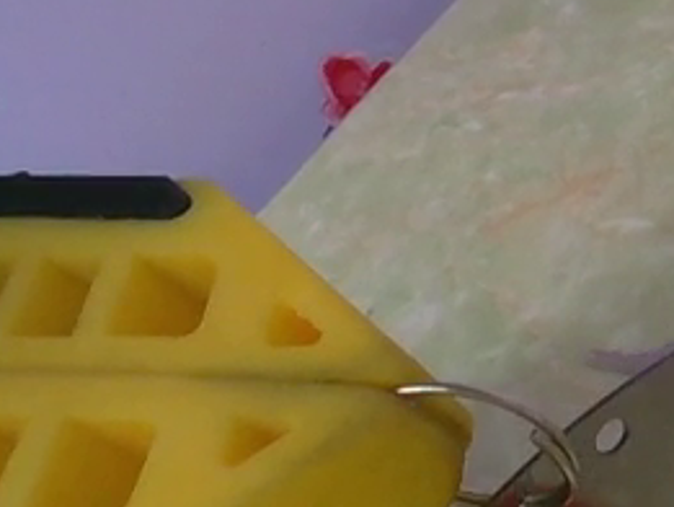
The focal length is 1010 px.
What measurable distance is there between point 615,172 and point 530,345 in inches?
3.71

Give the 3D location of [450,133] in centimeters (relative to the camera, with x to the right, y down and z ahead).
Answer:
(6.5, -6.8, 56.8)

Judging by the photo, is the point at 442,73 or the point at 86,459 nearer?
the point at 86,459

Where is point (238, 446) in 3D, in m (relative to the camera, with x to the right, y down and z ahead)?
(-0.008, 0.017, 0.094)

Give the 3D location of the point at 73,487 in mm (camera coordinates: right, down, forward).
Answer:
(-23, 21, 98)

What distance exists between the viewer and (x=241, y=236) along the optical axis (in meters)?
0.108

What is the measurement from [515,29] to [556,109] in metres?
0.111

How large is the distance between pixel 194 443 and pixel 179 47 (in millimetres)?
652

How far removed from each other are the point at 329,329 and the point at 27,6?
0.633m

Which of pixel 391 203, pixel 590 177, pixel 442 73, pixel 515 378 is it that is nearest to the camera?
pixel 515 378

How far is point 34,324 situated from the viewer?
0.364 feet

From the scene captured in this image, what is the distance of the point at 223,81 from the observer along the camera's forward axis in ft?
2.415

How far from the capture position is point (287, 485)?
0.089m

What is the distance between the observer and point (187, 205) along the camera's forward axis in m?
0.113

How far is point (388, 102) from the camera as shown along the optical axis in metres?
0.650

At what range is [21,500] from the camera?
95 millimetres

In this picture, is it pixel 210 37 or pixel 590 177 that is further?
pixel 210 37

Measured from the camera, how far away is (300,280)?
0.102 m

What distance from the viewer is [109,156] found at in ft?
2.363

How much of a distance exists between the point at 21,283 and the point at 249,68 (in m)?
0.643

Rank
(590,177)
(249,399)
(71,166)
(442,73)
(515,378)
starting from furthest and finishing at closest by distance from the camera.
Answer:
(71,166) > (442,73) > (590,177) > (515,378) > (249,399)

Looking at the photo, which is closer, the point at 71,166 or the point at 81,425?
the point at 81,425

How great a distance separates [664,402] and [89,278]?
6.6cm
